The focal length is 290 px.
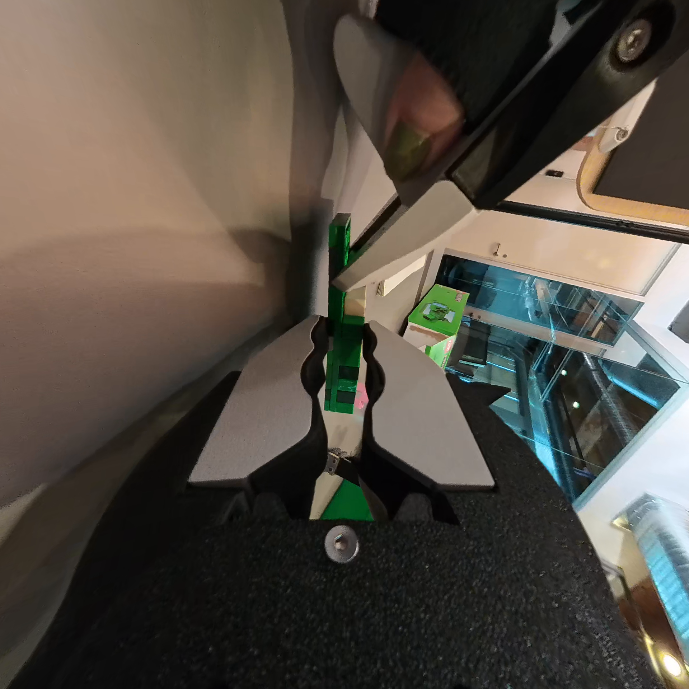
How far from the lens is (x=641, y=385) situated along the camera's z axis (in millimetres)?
2982

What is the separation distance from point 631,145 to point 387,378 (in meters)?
0.472

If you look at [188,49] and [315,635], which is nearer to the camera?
[315,635]

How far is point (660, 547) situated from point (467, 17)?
3.658 meters

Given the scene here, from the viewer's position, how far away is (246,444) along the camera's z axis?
0.232ft

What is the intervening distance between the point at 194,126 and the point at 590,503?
3.896 meters

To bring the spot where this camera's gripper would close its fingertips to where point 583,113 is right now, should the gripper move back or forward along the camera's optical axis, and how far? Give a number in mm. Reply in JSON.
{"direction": "back", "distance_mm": 83}

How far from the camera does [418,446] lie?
0.071m

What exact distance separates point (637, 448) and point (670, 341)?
1.112 m

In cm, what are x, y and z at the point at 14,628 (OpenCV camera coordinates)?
(-8.1, 7.0, 7.1)

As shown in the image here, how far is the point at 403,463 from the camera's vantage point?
0.067m

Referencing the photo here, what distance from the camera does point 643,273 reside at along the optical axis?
292.8cm

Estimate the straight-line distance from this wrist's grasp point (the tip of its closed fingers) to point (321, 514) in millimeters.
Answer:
326

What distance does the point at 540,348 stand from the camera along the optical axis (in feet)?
16.356

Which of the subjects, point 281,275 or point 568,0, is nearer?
point 568,0

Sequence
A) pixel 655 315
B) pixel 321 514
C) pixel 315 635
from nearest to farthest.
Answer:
pixel 315 635
pixel 321 514
pixel 655 315

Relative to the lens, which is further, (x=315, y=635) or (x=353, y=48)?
(x=353, y=48)

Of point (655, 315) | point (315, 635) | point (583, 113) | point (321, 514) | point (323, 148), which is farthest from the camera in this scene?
point (655, 315)

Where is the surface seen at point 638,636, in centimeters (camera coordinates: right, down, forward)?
(259.3, 257.1, 254.6)

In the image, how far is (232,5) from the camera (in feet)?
0.223

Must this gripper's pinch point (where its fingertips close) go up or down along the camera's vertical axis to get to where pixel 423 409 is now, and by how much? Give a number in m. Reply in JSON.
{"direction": "down", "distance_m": 0.028}

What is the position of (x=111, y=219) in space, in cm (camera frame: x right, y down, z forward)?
(-4.9, -2.6, 6.1)

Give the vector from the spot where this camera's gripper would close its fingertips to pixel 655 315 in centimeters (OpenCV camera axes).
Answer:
(321.6, -28.9, 284.4)

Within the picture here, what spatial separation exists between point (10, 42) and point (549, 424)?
19.422 feet

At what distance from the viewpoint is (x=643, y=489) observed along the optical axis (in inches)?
98.06

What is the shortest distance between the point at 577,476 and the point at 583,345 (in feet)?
5.801

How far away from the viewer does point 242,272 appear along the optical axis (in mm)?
101
